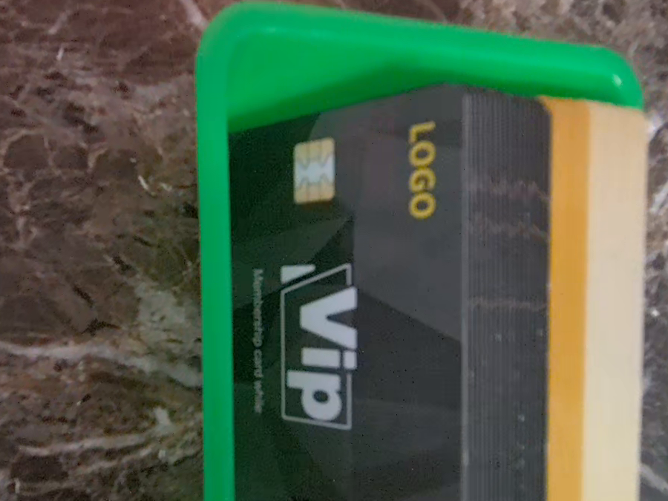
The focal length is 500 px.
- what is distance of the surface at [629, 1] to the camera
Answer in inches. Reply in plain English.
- The estimated depth of the surface at [629, 1] from the camera is 7.4 in.
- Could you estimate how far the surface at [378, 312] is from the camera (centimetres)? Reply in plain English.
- Seen from the camera, the surface at [378, 312] lies at a depth of 9.7 cm.
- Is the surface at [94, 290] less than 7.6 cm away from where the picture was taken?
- no
